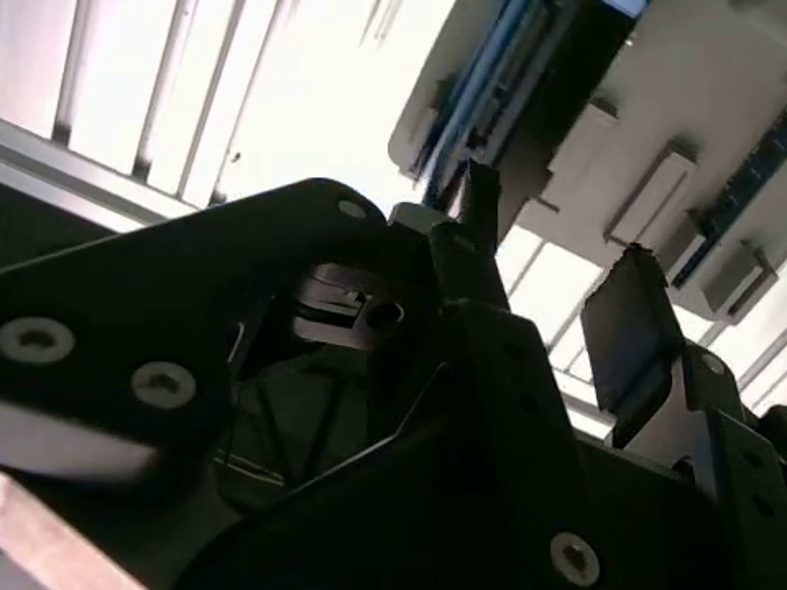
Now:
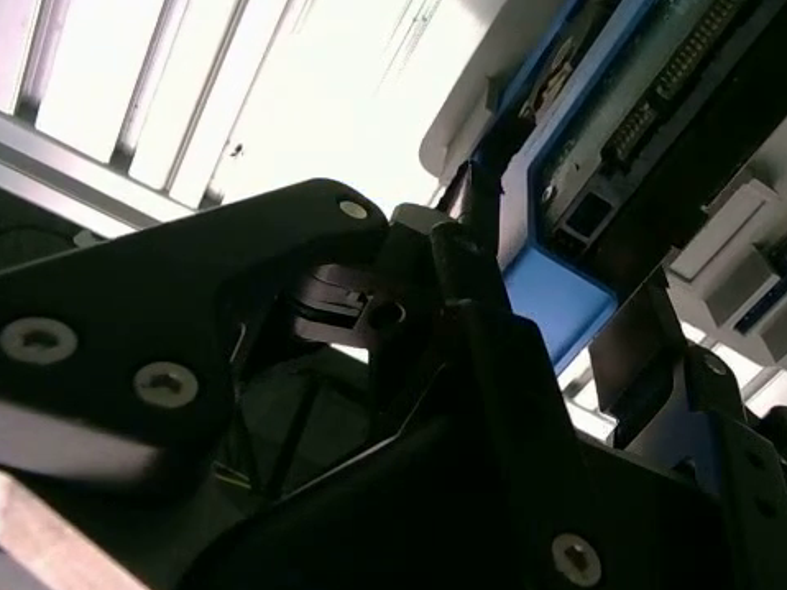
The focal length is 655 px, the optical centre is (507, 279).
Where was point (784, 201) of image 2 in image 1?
[702, 170]
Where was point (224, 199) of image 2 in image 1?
[226, 199]
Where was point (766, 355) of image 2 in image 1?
[707, 309]
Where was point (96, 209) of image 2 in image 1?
[121, 214]
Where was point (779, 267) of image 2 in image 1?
[705, 228]
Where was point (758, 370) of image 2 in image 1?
[708, 326]
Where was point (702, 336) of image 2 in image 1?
hidden
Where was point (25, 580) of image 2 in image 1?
on the gripper
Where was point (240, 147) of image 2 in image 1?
[239, 154]
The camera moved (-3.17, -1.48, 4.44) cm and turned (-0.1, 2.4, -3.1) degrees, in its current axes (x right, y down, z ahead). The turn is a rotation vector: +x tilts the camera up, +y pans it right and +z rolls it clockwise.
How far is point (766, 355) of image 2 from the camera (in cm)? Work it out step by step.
In image 1: (707, 309)
Lens distortion: small
With the camera's turn undone = (707, 309) rotated by (0.1, -2.4, 3.1) degrees = (676, 317)
Shift in x = 676 - 766 = -90 px
Pixels from centre = 676 - 507 = 169 px
Depth = (focal length × move right - pixels from centre × move ahead) / shift = (655 × (-3.17) - 169 × 4.44) / (-90) = (-2076.35 - 750.36) / (-90) = -2826.71 / (-90) = 31.4 cm
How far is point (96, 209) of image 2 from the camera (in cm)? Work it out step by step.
In image 1: (121, 214)
Lens distortion: small
With the camera's turn undone = (121, 214) rotated by (0.1, -2.4, 3.1) degrees = (87, 189)
Shift in y = 189 - 209 = -20 px
Pixels from centre = 189 - 279 = -90 px
Depth = (focal length × move down - pixels from centre × move ahead) / shift = (655 × (-1.48) - (-90) × 4.44) / (-20) = (-969.4 - (-399.6)) / (-20) = -569.8 / (-20) = 28.5 cm
